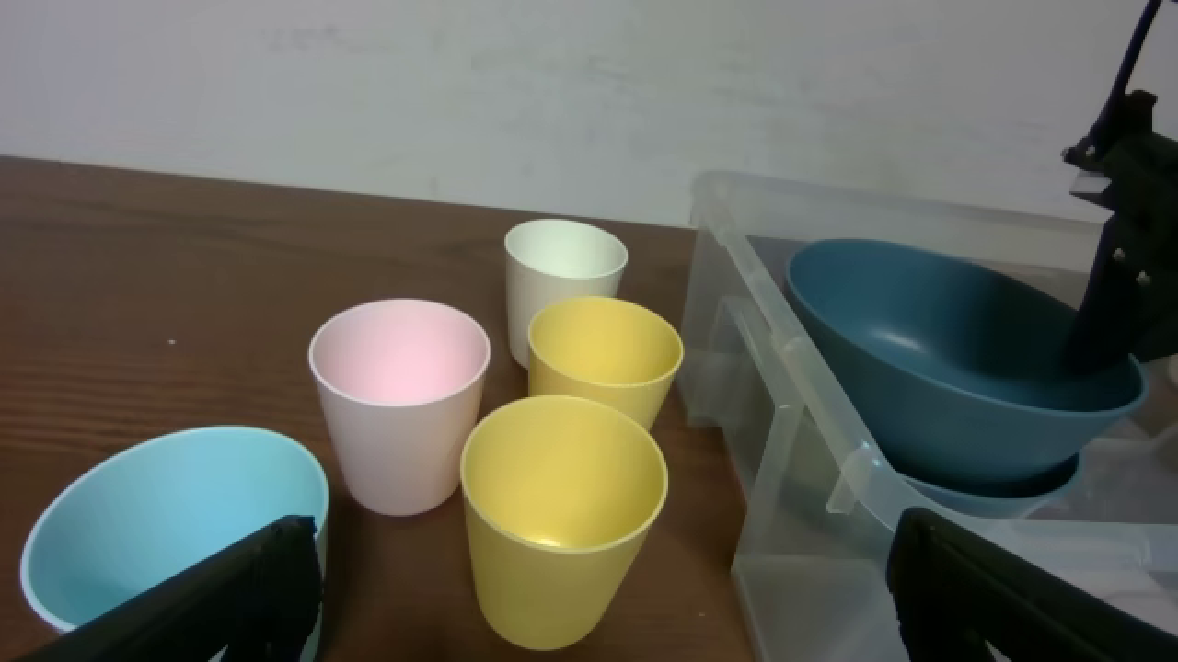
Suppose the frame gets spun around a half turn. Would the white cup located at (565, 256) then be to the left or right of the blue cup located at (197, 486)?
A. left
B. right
A. left

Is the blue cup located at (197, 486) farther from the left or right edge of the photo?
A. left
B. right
B. right

